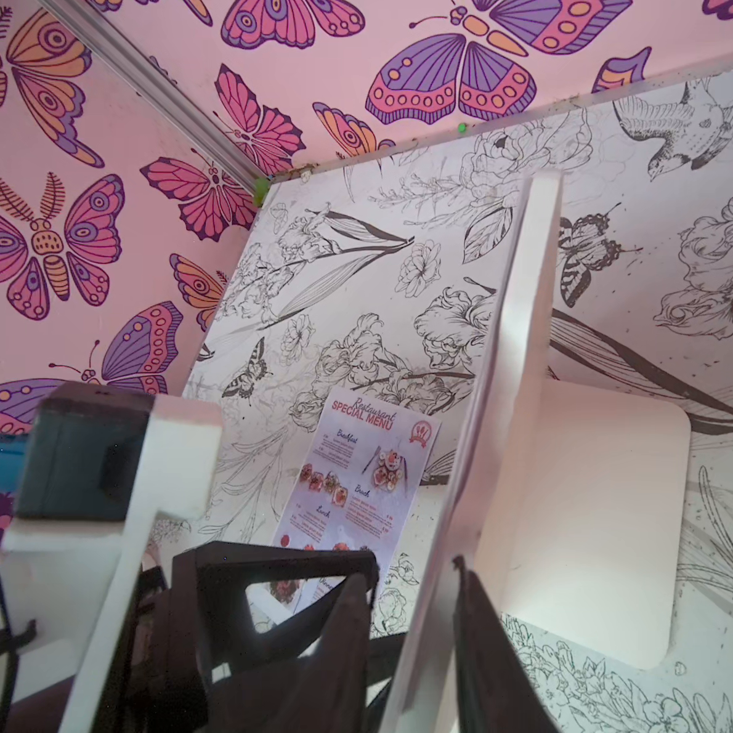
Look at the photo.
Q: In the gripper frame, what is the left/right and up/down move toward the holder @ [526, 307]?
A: 31 millimeters to the right, 50 millimeters up
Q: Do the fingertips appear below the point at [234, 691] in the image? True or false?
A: False
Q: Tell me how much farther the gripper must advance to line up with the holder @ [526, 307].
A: 45 millimeters
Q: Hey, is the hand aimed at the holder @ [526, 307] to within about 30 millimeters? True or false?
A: False
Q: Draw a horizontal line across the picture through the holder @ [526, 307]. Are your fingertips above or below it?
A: Below
